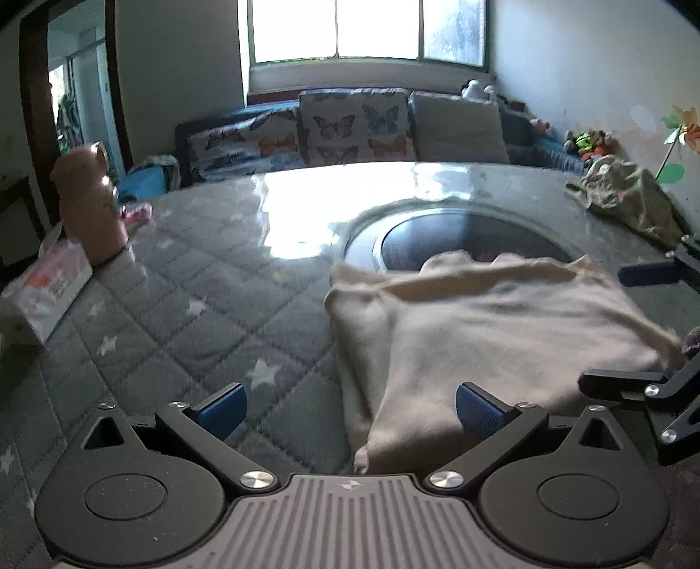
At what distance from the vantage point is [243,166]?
1.436 metres

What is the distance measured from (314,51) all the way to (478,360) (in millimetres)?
2761

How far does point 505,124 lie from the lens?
172.2 cm

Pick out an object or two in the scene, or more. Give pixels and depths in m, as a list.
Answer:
- bench [184,298]: 0.262 m
- cream garment [495,333]: 0.198 m

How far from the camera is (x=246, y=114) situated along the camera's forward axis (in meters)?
1.503

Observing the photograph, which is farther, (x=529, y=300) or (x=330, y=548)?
(x=529, y=300)

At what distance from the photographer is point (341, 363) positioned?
198mm

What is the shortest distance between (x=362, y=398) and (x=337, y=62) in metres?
2.622

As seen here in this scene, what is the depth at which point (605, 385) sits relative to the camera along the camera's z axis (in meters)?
0.131

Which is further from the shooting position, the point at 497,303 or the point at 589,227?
the point at 589,227

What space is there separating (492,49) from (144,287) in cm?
323.3

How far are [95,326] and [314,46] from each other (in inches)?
106.45

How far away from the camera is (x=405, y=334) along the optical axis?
0.641 feet

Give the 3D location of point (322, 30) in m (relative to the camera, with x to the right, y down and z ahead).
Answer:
(-0.243, -2.197, 1.867)

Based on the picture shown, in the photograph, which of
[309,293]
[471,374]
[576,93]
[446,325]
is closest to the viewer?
[471,374]

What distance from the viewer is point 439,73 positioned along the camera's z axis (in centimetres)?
211.0

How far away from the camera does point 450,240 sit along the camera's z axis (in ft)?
1.112

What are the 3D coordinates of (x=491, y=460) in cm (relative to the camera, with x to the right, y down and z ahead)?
(3.2, 3.6, 6.5)
